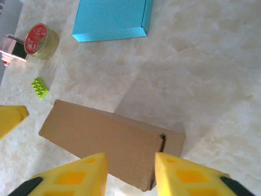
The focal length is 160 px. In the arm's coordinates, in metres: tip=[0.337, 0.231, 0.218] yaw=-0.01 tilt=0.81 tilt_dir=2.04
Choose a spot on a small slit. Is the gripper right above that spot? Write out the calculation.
Small slit: pixel (163, 141)
Spot straight below the gripper: (177, 148)
Error right in the picture ~ 0.006 m, ignoring height (the point only appears left of the landing spot because of the viewpoint)
Error up in the picture ~ 0.011 m
Picture right, in the arm's axes = (cos(yaw), sin(yaw)) = (cos(-0.01), sin(-0.01)) = (1.000, -0.010)
Picture up, in the arm's axes = (-sin(yaw), cos(yaw)) = (0.010, 1.000)
Move = error right * picture right + error up * picture up = 0.006 * (1.000, -0.010) + 0.011 * (0.010, 1.000) = (0.006, 0.011) m
New position = tip + move = (0.337, 0.231) + (0.006, 0.011) = (0.343, 0.242) m
Distance to move = sqrt(0.006**2 + 0.011**2) = 0.013 m
Lined up (within 0.02 m)? 0.013 < 0.02, so yes
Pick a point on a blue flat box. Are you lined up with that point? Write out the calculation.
Blue flat box: pixel (112, 18)
Spot straight below the gripper: (177, 148)
Error right in the picture ~ -0.125 m
Error up in the picture ~ 0.277 m
Picture right, in the arm's axes = (cos(yaw), sin(yaw)) = (cos(-0.01), sin(-0.01)) = (1.000, -0.010)
Picture up, in the arm's axes = (-sin(yaw), cos(yaw)) = (0.010, 1.000)
Move = error right * picture right + error up * picture up = -0.125 * (1.000, -0.010) + 0.277 * (0.010, 1.000) = (-0.122, 0.278) m
New position = tip + move = (0.337, 0.231) + (-0.122, 0.278) = (0.215, 0.509) m
Distance to move = sqrt((-0.122)**2 + 0.278**2) = 0.304 m
Lined up (within 0.02 m)? 0.304 >= 0.02, so no
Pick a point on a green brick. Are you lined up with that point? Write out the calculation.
Green brick: pixel (40, 87)
Spot straight below the gripper: (177, 148)
Error right in the picture ~ -0.368 m
Error up in the picture ~ 0.155 m
Picture right, in the arm's axes = (cos(yaw), sin(yaw)) = (cos(-0.01), sin(-0.01)) = (1.000, -0.010)
Picture up, in the arm's axes = (-sin(yaw), cos(yaw)) = (0.010, 1.000)
Move = error right * picture right + error up * picture up = -0.368 * (1.000, -0.010) + 0.155 * (0.010, 1.000) = (-0.366, 0.159) m
New position = tip + move = (0.337, 0.231) + (-0.366, 0.159) = (-0.029, 0.390) m
Distance to move = sqrt((-0.366)**2 + 0.159**2) = 0.399 m
Lined up (within 0.02 m)? 0.399 >= 0.02, so no
